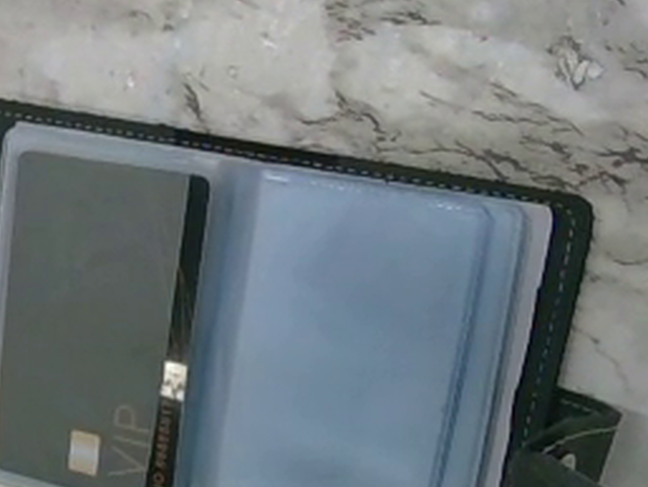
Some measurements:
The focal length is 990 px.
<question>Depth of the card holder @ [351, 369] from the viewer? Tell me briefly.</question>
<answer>Estimated at 9.0 inches.</answer>
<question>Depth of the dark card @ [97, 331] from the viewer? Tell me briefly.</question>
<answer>Estimated at 9.8 inches.</answer>
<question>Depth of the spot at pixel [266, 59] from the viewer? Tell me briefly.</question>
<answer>Estimated at 9.6 inches.</answer>
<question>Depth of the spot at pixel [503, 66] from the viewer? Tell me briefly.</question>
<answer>Estimated at 8.9 inches.</answer>
